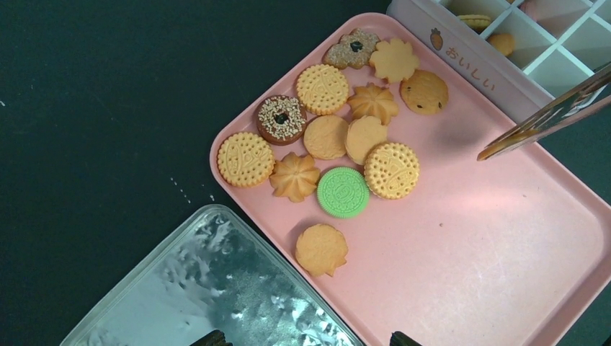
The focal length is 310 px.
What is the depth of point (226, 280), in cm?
25.9
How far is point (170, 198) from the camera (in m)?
0.277
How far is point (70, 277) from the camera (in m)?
0.265
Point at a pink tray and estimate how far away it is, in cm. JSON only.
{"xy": [478, 267], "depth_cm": 25.8}
